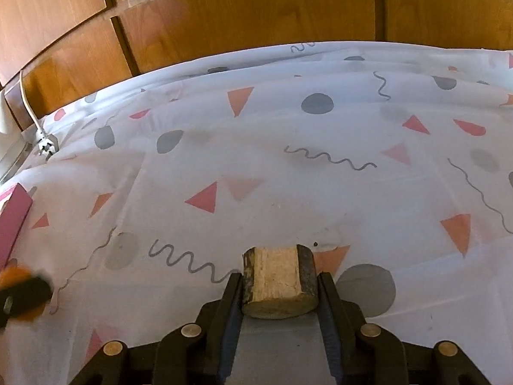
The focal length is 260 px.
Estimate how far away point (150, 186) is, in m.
0.194
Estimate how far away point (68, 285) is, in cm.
13.6
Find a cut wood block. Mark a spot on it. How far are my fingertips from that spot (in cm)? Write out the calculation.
Where the fingertips would meet: at (282, 281), depth ≈ 12.9 cm
Cut wood block: at (279, 277), depth ≈ 10.2 cm
Ahead = object depth - fingertip depth = 10.2 - 12.9 = -2.7 cm
Right of the fingertips ≈ -0.1 cm
Down from the fingertips ≈ -0.9 cm
Distance = sqrt(ahead^2 + right^2 + down^2) = sqrt((-2.7)^2 + (-0.1)^2 + (-0.9)^2) = 2.8 cm
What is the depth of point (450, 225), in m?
0.135
